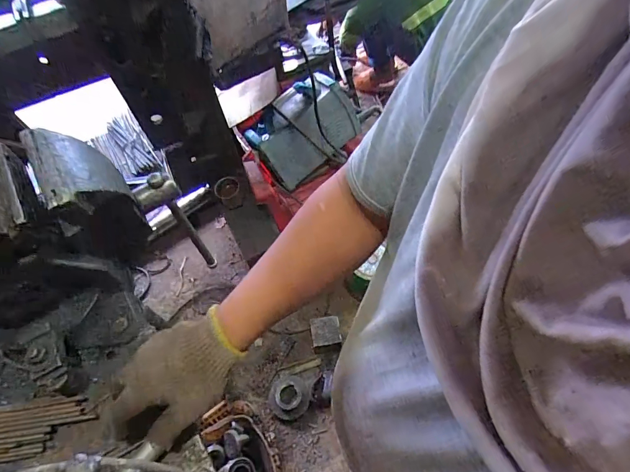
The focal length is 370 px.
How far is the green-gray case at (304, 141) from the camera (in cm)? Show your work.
Edges: (264, 162), (346, 93)
Actual size ≈ 39.5 cm
Size in pixels = √((346 - 264)² + (162 - 93)²) = 107 px
Depth = focal length × actual size / size in pixels = 370 × 39.5 / 107 = 136.6 cm
